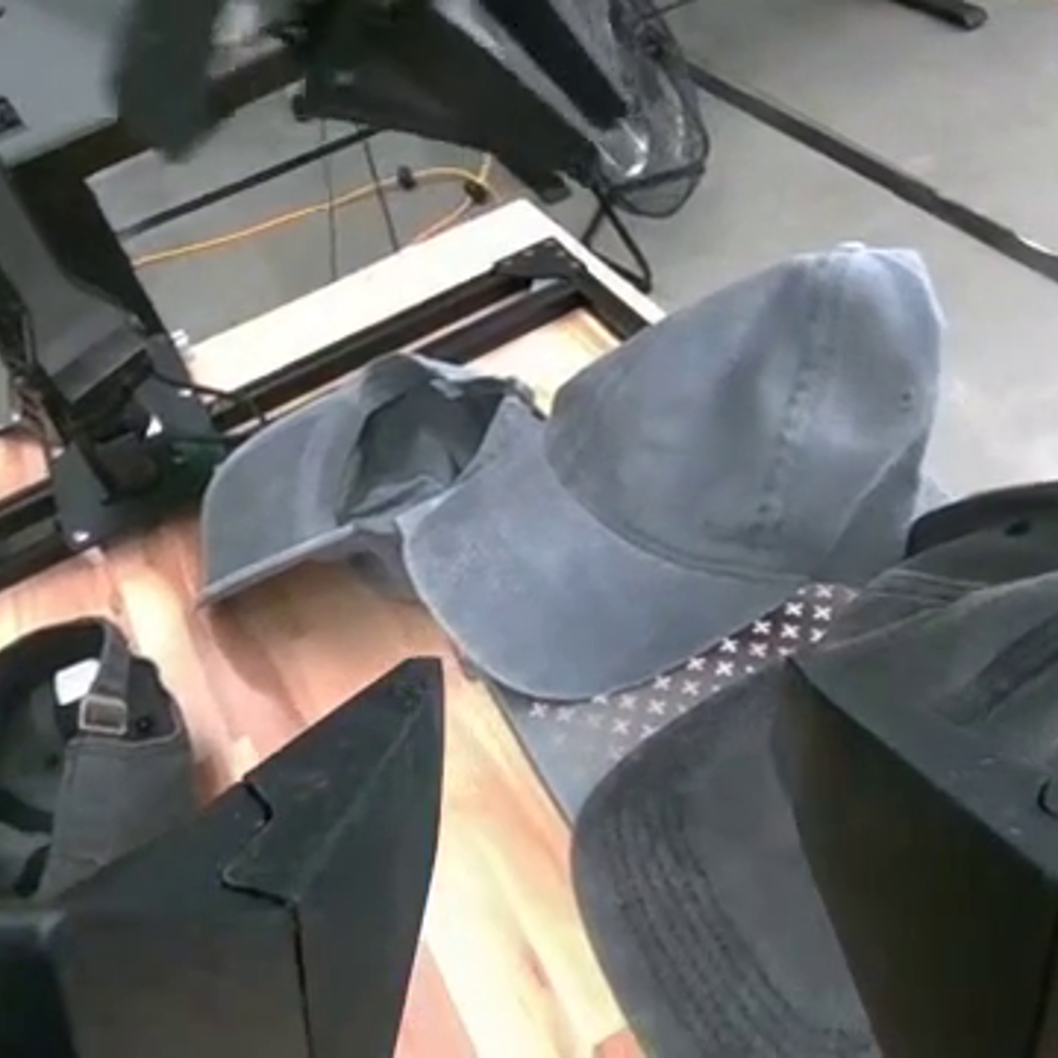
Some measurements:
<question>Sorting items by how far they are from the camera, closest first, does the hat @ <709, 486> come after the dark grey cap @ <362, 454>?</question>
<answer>No</answer>
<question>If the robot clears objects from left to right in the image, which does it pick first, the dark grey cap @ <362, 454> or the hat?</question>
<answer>The dark grey cap</answer>
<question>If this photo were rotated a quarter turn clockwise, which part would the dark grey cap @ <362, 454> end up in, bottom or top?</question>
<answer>Top</answer>
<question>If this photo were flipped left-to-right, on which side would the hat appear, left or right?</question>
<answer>Left</answer>
